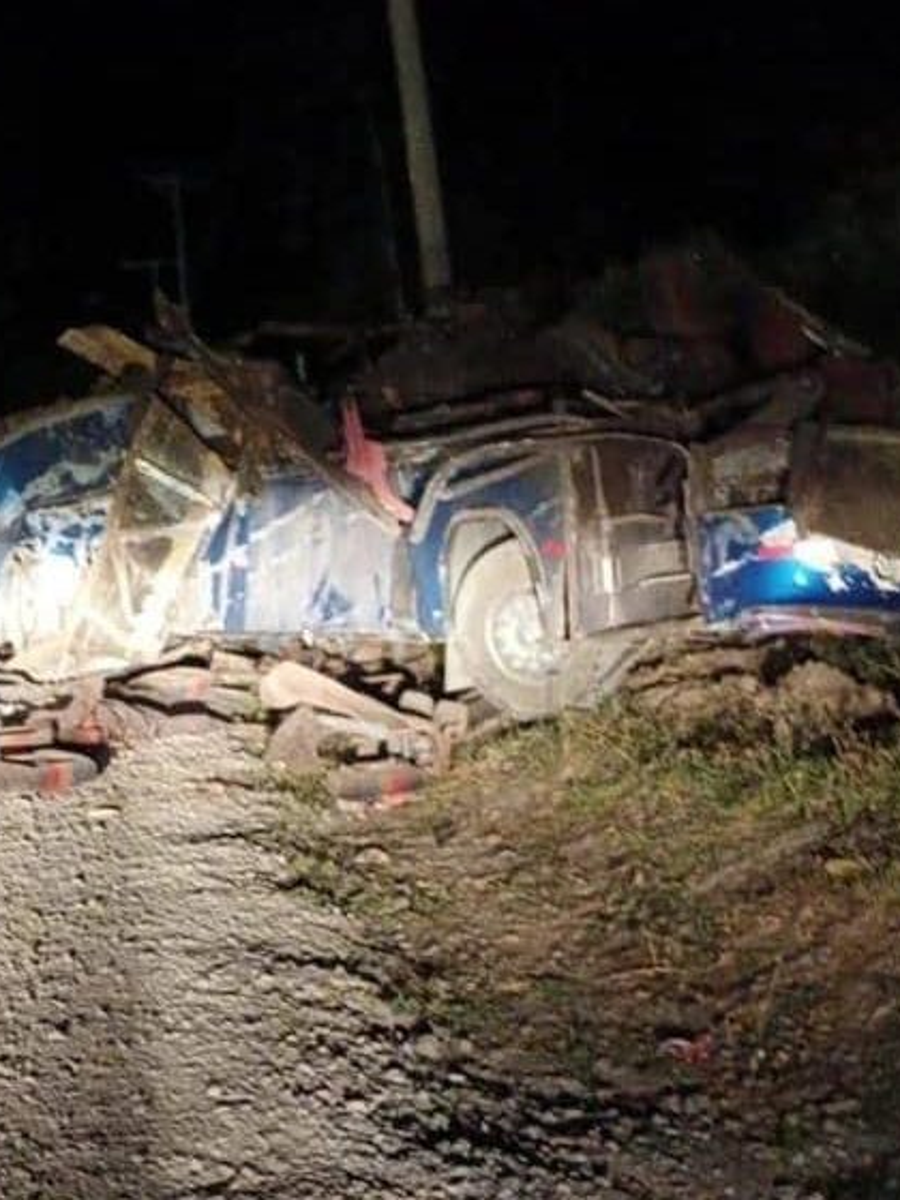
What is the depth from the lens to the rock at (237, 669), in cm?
883.6
